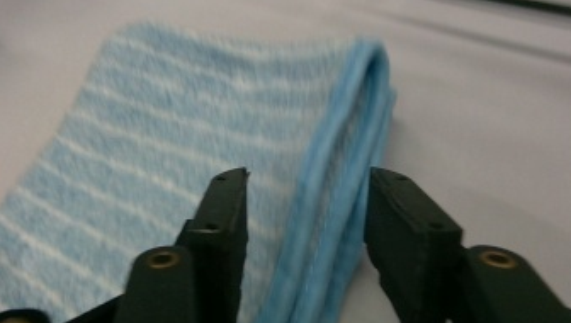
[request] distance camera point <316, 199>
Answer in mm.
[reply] 116 mm
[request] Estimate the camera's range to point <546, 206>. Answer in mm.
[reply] 126 mm
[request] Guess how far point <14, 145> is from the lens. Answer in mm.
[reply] 208 mm
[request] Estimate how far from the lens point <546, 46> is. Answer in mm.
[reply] 161 mm
